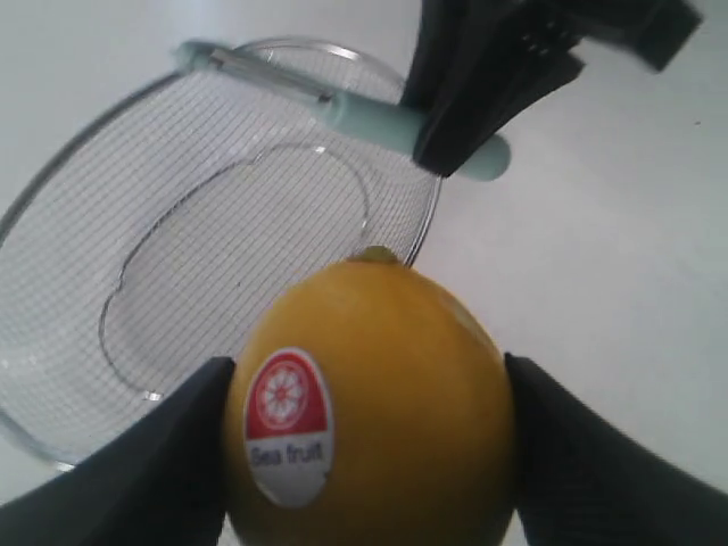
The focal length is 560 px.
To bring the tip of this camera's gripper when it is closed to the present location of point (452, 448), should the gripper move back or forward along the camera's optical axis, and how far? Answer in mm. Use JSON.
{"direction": "back", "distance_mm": 33}

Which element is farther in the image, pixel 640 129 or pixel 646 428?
pixel 640 129

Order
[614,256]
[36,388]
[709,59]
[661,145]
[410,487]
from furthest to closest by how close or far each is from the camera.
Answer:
1. [709,59]
2. [661,145]
3. [614,256]
4. [36,388]
5. [410,487]

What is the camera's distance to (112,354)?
0.359 m

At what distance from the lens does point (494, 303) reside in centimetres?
38.9

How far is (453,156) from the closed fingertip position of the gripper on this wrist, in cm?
11.5

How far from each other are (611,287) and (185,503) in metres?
0.373

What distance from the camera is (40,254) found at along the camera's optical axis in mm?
345

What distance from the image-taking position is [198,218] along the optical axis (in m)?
0.405

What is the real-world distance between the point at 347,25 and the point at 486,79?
1.179ft

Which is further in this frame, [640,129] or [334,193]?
[640,129]

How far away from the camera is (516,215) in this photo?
1.397ft

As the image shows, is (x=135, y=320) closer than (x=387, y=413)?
No

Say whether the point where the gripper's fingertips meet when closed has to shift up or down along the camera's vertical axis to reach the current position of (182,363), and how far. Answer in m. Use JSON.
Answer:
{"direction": "down", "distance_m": 0.041}

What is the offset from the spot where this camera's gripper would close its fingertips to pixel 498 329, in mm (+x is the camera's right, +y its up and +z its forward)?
(90, -23, 259)

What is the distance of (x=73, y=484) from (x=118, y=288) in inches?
13.01

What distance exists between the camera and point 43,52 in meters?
0.477

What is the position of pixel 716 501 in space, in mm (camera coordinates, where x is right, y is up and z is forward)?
(43, -31, 68)

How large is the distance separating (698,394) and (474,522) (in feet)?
1.121

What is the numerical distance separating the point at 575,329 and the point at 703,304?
0.097 m

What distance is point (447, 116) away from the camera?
0.198 meters

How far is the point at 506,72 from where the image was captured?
0.186m

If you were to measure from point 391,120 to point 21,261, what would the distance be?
247 mm

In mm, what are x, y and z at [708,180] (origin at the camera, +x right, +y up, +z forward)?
(277, 54, 453)

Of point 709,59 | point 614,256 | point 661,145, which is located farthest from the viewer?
point 709,59

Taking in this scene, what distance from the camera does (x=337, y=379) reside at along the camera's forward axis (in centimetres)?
8.8

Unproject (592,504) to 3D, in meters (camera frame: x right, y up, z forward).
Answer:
(0.030, -0.034, 0.075)
